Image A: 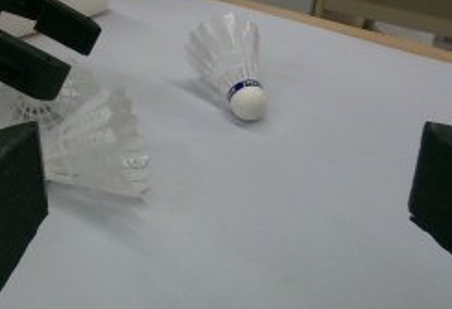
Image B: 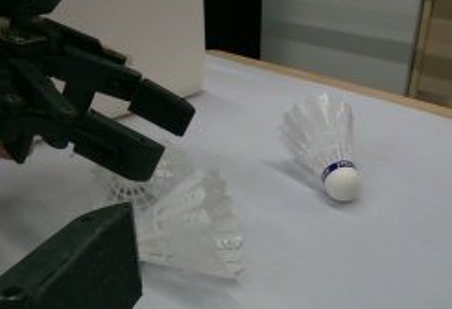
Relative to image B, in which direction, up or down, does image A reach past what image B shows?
down
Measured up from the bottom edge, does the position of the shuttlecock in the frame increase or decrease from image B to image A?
increase
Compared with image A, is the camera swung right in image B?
no
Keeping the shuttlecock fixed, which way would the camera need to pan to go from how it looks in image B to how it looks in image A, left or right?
right
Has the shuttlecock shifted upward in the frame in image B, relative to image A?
no
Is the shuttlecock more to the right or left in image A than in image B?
left
